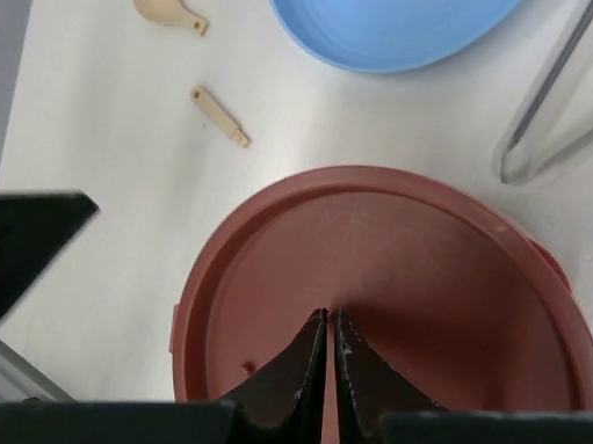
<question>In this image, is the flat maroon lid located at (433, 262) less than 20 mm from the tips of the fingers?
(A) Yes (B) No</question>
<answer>(B)</answer>
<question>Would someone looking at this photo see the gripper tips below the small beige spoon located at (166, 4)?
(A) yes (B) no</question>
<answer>(A)</answer>
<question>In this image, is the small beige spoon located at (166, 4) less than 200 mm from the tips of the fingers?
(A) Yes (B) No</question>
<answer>(B)</answer>
